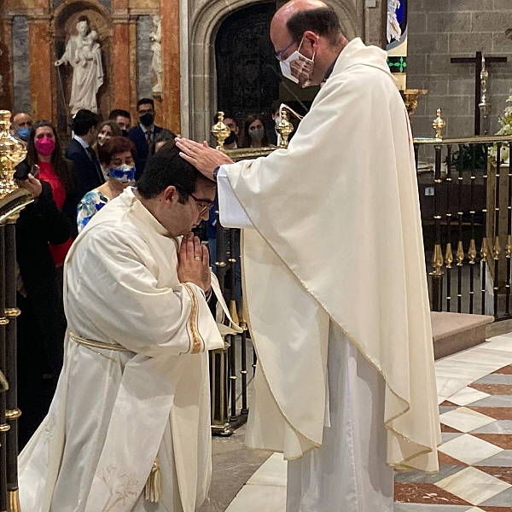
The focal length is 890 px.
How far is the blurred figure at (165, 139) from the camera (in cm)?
618.4
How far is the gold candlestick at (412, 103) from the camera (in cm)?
564.5
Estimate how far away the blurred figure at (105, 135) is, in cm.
656.2
